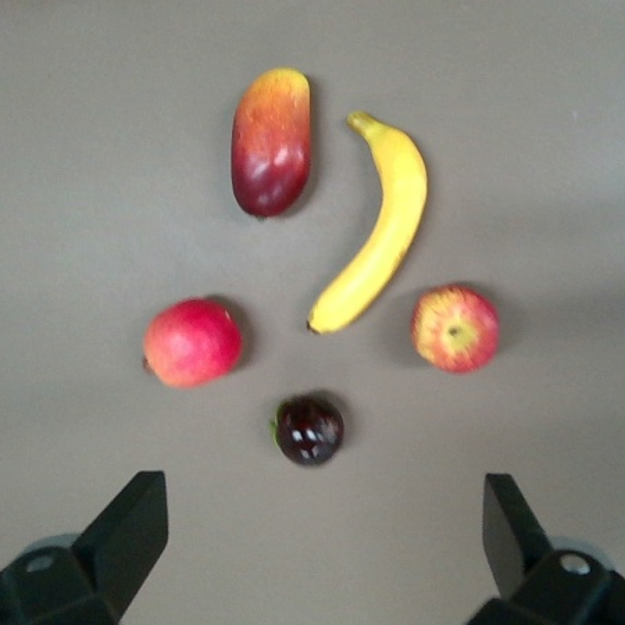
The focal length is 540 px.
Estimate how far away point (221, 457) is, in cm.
51.7
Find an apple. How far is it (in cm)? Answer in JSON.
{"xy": [456, 329], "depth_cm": 41.4}
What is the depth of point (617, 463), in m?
0.486
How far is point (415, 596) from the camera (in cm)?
51.9
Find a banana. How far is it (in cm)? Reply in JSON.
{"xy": [382, 229], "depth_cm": 44.0}
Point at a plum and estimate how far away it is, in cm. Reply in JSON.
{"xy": [310, 427], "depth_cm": 45.2}
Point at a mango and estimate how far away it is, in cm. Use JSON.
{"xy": [272, 139], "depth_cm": 42.0}
